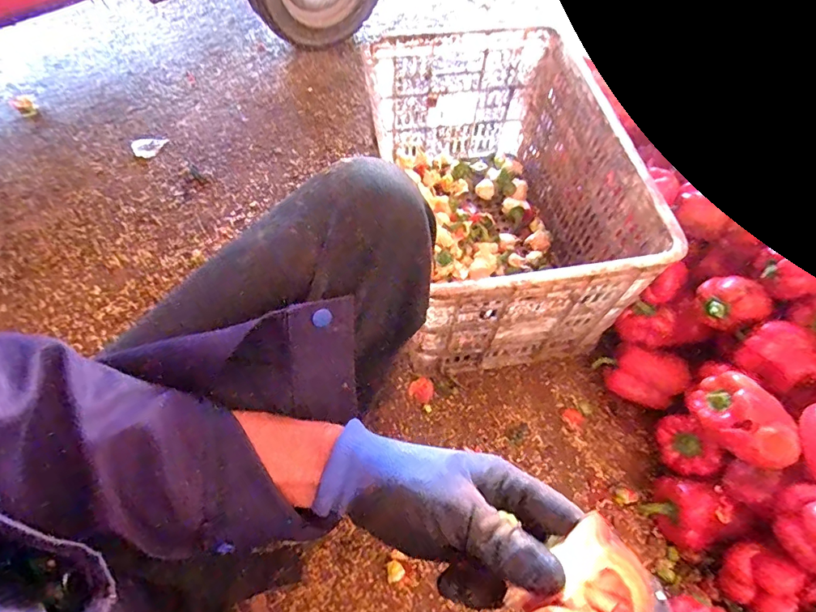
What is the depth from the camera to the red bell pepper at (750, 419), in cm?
59.1
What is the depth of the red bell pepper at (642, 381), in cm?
75.9
